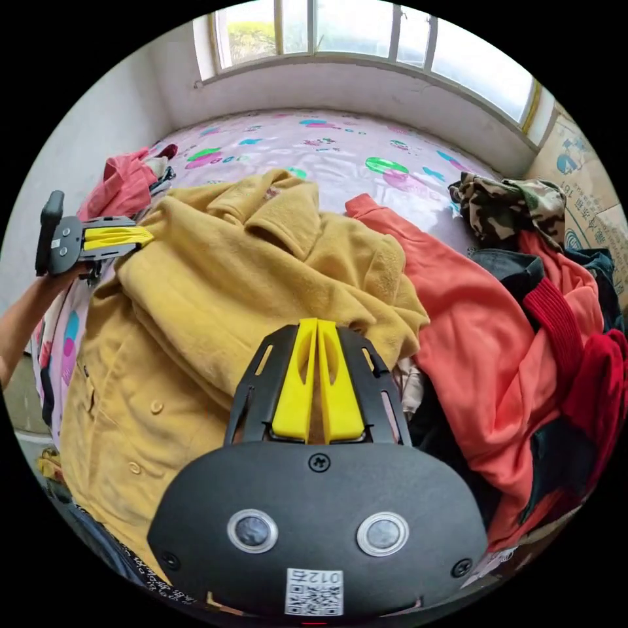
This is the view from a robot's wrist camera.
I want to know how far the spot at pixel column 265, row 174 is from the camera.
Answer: 32.0cm
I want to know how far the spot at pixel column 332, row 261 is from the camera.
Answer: 21.8cm
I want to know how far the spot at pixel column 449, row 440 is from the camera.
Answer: 17.3cm
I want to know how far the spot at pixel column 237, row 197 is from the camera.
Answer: 28.8cm
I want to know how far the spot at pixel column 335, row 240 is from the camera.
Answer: 23.1cm
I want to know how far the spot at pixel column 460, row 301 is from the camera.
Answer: 22.2cm
